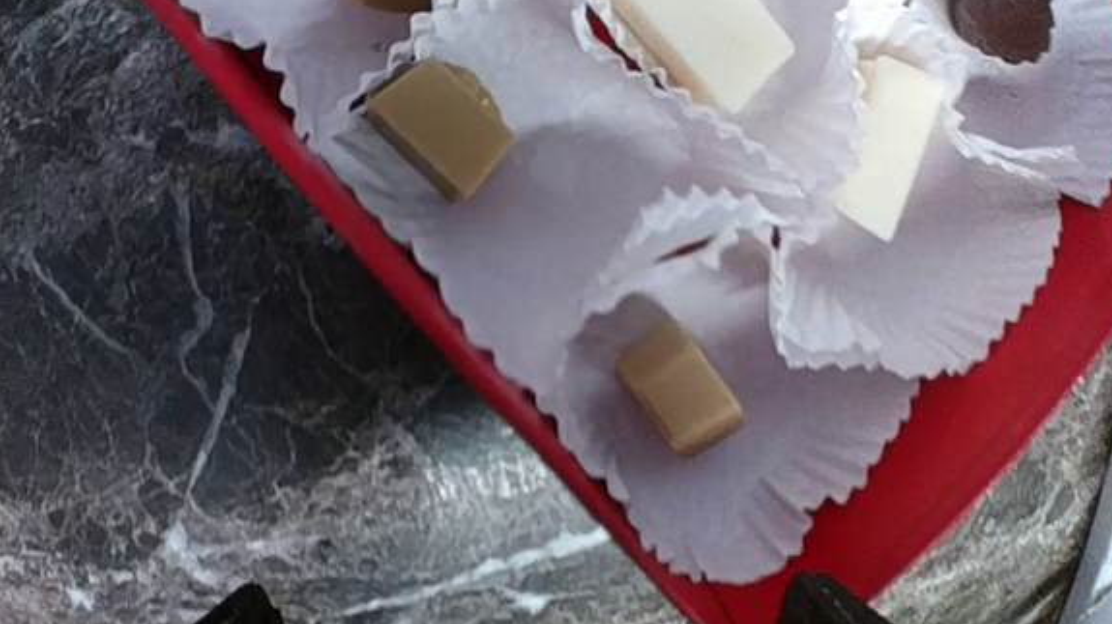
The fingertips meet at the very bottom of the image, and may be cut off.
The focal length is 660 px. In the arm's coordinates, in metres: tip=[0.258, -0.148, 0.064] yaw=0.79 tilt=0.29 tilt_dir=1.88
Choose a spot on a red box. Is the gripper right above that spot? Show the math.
Red box: at (973, 424)
Spot straight below the gripper: (501, 474)
Error right in the image ≈ 0.086 m
Error up in the image ≈ 0.021 m
Image right, in the arm's axes = (cos(yaw), sin(yaw)) = (cos(0.79), sin(0.79)) = (0.704, 0.710)
Image up, in the arm's axes = (-sin(yaw), cos(yaw)) = (-0.710, 0.704)
Move = error right · image right + error up · image up = 0.086 · (0.704, 0.710) + 0.021 · (-0.710, 0.704) = (0.046, 0.076) m
Goal = tip + move = (0.258, -0.148) + (0.046, 0.076) = (0.304, -0.072) m
Length of the move = √(0.046² + 0.076²) = 0.089 m
Lined up (within 0.02 m)? 0.089 ≥ 0.02, so no
